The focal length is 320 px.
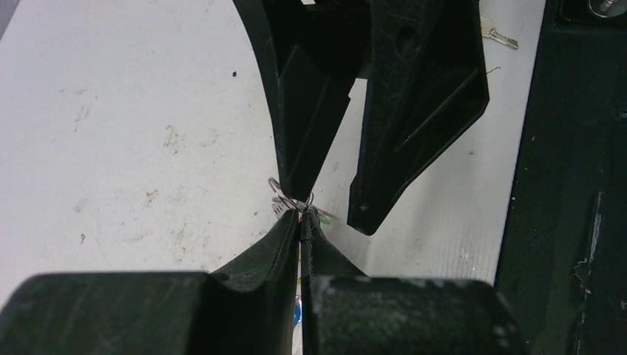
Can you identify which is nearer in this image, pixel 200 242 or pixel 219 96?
pixel 200 242

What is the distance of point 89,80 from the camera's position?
41.6 centimetres

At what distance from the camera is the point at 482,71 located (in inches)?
4.84

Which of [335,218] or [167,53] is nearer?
[335,218]

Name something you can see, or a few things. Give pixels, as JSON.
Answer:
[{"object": "small silver ring", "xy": [285, 197]}]

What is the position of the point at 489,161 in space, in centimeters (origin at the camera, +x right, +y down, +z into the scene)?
(15.9, -1.8, 28.5)

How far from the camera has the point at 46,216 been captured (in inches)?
15.02

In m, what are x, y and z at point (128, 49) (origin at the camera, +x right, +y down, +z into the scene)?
(-0.239, -0.173, 0.413)

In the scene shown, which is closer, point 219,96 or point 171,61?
point 219,96

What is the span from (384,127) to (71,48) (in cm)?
51.1

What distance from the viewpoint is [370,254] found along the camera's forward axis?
29.0cm

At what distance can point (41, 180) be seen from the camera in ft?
1.300

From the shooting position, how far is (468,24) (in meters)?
0.107

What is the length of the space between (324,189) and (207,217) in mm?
126

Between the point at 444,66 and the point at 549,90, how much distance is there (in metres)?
0.234

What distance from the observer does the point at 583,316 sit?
0.243m

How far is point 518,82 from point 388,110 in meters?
0.259

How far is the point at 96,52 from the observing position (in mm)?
425
